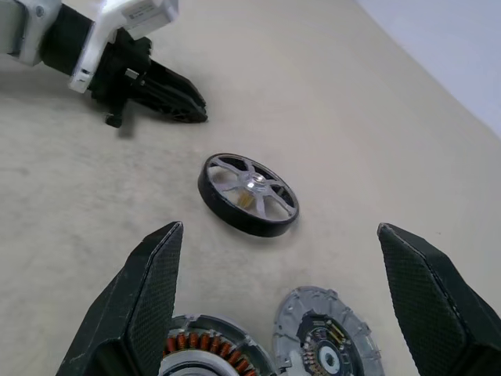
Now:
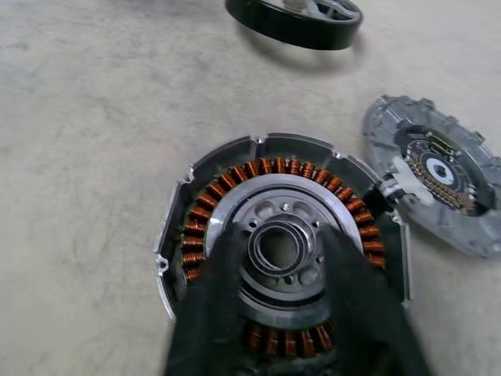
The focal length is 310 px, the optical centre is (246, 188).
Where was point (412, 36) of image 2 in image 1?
[335, 224]
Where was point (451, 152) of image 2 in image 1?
[343, 340]
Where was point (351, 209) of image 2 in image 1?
out of view
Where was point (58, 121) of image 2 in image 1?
[32, 251]
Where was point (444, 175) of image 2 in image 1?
[332, 363]
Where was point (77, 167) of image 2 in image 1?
[35, 301]
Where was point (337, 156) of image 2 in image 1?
[249, 343]
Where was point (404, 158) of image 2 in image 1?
[301, 348]
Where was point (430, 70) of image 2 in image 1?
[343, 257]
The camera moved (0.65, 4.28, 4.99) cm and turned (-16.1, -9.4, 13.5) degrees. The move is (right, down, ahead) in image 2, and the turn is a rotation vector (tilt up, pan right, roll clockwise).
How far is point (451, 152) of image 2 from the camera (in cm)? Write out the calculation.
Same point in image 1: (343, 340)
Lens distortion: small
With the camera's turn undone = (343, 340) rotated by (16.1, 9.4, -13.5) degrees = (415, 219)
Parallax in y = 219 - 152 = 67 px
Pixels from centre = 219 - 188 = 31 px
Depth = (focal length × move down - pixels from centre × move ahead) / parallax = (310 × 4.28 - 31 × 4.99) / 67 = (1326.8 - 154.69) / 67 = 1172.11 / 67 = 17.5 cm
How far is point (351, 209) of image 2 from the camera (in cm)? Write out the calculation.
Same point in image 1: out of view, so can't triangulate
Estimated depth ≈ 11.2 cm
